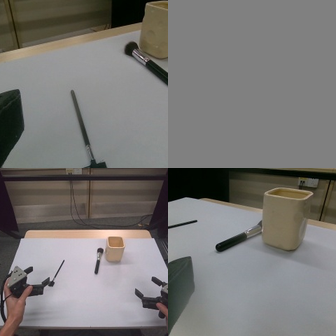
How far away does pixel (x=157, y=138) sit from the point where this was shot?
[A] 40.7 cm [B] 125.9 cm [C] 23.2 cm [D] 71.6 cm
C

Find the distance between the thin black brow brush at (x=86, y=141) and the cream square cup at (x=165, y=22).
[A] 28.7 cm [B] 13.5 cm
A

Tell me: the thick black makeup brush at (x=150, y=62) or the thin black brow brush at (x=86, y=141), which is nearer the camera?
[A] the thin black brow brush [B] the thick black makeup brush
A

Quick one: the cream square cup at (x=165, y=22) or pixel (x=47, y=133), which is farther out from the camera?
[A] pixel (x=47, y=133) [B] the cream square cup at (x=165, y=22)
B

Give me the depth of pixel (x=61, y=2).
[A] 155.0 cm [B] 281.2 cm
A

